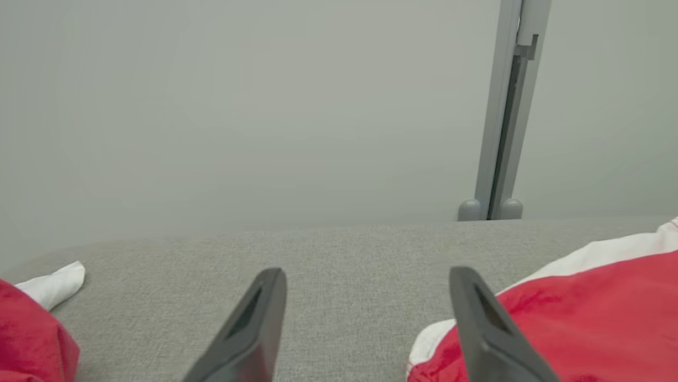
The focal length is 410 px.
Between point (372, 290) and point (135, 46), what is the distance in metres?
0.536

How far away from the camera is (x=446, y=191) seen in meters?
0.719

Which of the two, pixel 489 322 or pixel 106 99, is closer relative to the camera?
pixel 489 322

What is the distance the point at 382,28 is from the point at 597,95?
356 mm

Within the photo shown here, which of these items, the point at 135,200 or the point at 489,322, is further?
the point at 135,200

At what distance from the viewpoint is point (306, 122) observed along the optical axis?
67.4 cm

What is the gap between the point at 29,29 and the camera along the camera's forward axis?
0.626m

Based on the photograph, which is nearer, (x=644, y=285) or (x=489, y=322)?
(x=489, y=322)

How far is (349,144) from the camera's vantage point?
27.06 inches

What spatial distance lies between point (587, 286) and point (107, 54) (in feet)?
2.214

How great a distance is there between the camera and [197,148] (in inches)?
27.34

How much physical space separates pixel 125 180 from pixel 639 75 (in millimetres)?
845

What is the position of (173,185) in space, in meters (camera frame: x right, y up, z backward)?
(-0.275, 0.007, -0.723)

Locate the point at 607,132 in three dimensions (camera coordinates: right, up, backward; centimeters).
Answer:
(44.7, 10.0, -66.4)

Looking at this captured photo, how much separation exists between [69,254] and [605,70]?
2.440ft

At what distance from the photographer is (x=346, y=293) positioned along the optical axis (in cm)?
28.9

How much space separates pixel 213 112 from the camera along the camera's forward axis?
67.1 centimetres

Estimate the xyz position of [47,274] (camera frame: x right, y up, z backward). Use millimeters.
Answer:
(-252, -72, -367)

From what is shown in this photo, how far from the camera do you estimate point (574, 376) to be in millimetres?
145

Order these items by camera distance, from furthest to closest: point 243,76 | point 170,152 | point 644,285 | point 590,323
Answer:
point 170,152 → point 243,76 → point 644,285 → point 590,323

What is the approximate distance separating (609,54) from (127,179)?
2.584ft

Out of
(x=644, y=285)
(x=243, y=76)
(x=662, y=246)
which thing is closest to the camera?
(x=644, y=285)

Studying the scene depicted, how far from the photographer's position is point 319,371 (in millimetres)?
222
